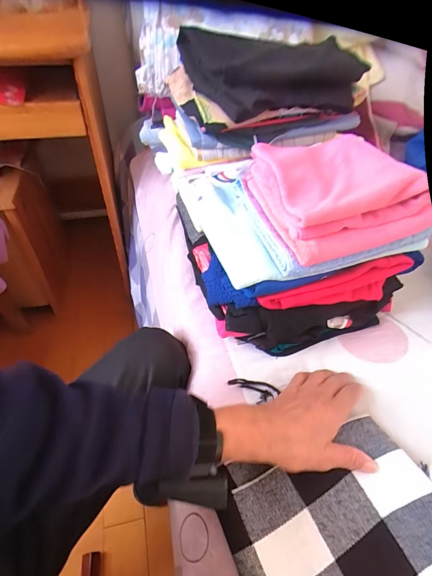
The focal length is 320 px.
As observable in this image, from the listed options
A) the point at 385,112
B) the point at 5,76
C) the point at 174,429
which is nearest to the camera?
the point at 174,429

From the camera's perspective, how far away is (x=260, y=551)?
0.310 metres

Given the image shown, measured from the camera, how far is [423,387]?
17.17 inches

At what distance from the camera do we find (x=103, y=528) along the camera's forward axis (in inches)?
27.53

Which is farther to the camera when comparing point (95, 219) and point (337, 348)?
point (95, 219)

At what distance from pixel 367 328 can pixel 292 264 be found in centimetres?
21.7

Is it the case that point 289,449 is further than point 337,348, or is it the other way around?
point 337,348

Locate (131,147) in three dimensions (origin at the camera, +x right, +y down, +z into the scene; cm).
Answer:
(-26.6, -44.1, 101.3)

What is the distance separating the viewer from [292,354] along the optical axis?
46.5cm

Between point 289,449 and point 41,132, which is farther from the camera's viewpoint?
point 41,132

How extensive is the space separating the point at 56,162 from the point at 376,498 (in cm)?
121.3

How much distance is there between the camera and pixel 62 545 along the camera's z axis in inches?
15.62

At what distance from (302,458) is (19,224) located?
0.865m

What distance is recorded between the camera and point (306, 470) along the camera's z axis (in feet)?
1.084

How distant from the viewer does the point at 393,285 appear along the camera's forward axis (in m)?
0.480

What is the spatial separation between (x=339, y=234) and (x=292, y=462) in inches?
9.76

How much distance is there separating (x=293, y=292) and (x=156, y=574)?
2.188ft

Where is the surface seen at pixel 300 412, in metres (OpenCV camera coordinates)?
(0.091, 0.134, 0.348)

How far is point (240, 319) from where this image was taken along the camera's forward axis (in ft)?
1.385

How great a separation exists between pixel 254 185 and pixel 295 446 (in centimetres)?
32.2

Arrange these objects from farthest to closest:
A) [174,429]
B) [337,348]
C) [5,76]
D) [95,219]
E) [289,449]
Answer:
1. [95,219]
2. [5,76]
3. [337,348]
4. [289,449]
5. [174,429]

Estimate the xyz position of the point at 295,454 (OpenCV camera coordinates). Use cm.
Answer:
(8.0, 16.7, 32.3)

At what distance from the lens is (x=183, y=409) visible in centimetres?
30.6
